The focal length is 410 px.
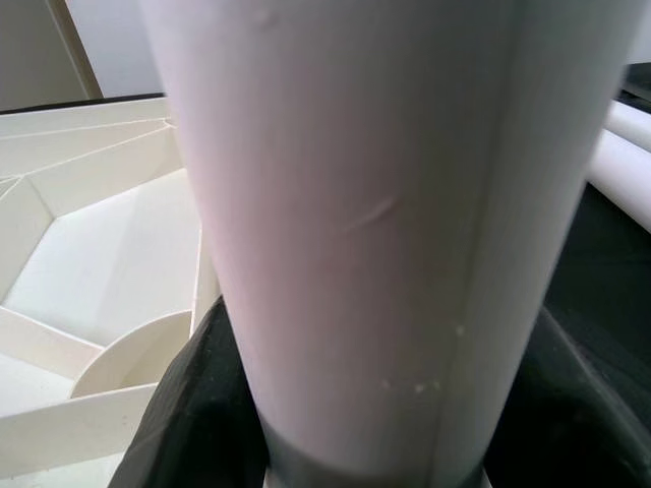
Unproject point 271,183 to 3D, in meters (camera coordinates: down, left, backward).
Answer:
(-0.007, 0.007, -0.050)

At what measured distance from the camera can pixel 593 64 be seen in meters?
0.04

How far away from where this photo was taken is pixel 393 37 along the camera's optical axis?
39mm

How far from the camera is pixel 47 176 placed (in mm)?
293

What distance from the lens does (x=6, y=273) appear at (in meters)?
0.23

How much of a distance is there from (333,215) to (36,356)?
0.21 metres

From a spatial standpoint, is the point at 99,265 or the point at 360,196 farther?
the point at 99,265

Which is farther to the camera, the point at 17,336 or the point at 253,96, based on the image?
the point at 17,336

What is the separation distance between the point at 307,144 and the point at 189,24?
0.060 feet

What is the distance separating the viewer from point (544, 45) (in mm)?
42

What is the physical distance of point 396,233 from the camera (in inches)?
1.93

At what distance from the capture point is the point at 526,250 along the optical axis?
55 mm

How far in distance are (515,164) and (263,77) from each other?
1.18 inches

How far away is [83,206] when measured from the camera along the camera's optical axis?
0.959 ft

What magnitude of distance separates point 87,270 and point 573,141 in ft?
0.82

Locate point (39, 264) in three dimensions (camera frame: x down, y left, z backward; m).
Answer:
(0.015, 0.171, -0.241)

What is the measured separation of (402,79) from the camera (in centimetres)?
4.1

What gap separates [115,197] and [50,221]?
0.144 ft

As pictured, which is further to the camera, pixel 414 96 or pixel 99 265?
pixel 99 265

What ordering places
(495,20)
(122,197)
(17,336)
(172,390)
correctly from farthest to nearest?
1. (122,197)
2. (17,336)
3. (172,390)
4. (495,20)

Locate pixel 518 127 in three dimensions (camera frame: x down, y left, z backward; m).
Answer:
(-0.012, -0.021, -0.045)

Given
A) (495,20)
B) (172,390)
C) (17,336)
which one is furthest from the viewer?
(17,336)
